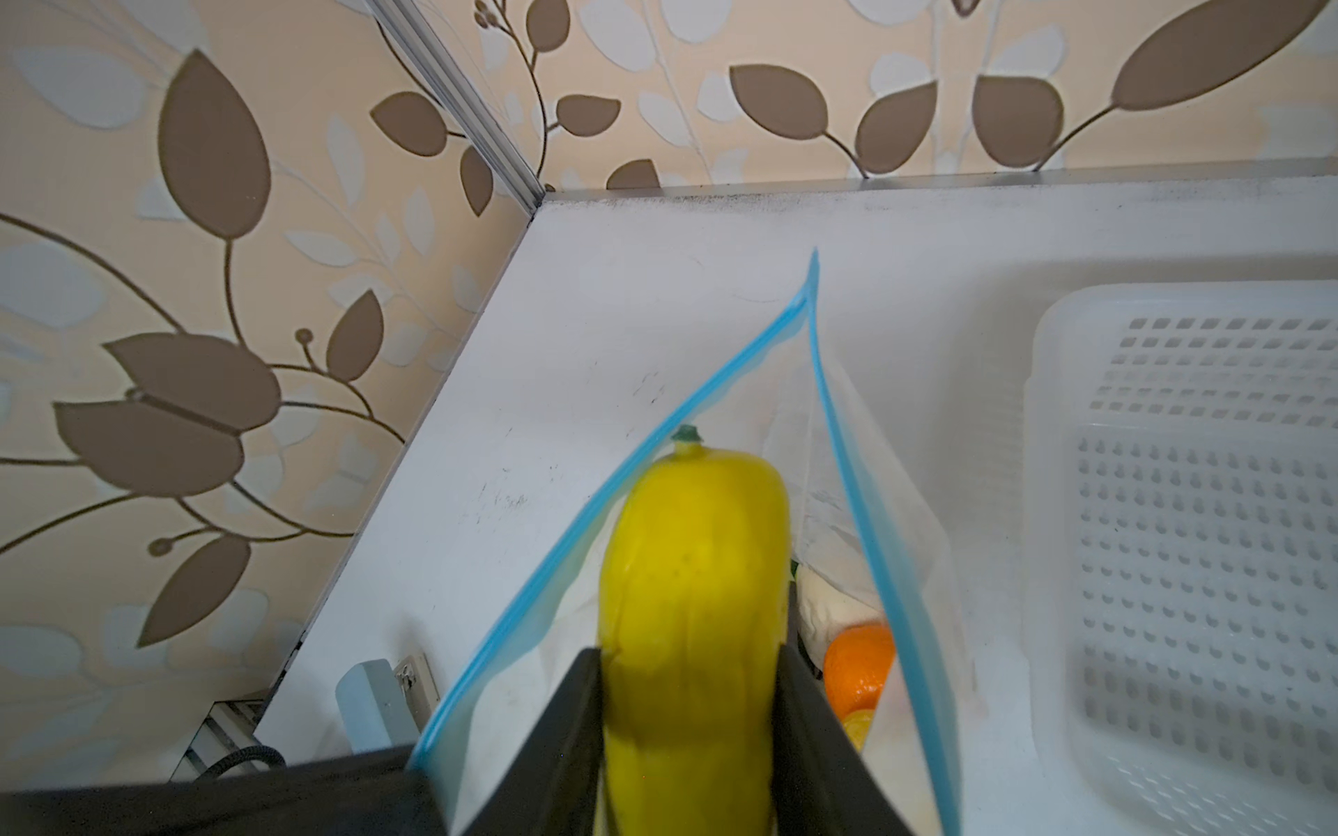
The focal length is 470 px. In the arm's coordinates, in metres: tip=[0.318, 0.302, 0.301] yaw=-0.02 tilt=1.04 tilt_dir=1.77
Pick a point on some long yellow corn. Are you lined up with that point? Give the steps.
Long yellow corn: pixel (695, 551)
Spot straight below the gripper: (682, 672)
Error right in the image ≈ 0.011 m
Error up in the image ≈ 0.016 m
Image right, in the arm's axes = (cos(yaw), sin(yaw)) = (cos(-0.02), sin(-0.02)) = (1.000, -0.020)
Image up, in the arm's axes = (-sin(yaw), cos(yaw)) = (0.020, 1.000)
Move = error right × image right + error up × image up = 0.011 × (1.000, -0.020) + 0.016 × (0.020, 1.000) = (0.011, 0.016) m
Goal = tip + move = (0.318, 0.302) + (0.011, 0.016) = (0.329, 0.318) m
Length of the move = √(0.011² + 0.016²) = 0.019 m
Lined up (within 0.02 m)? 0.019 < 0.02, so yes
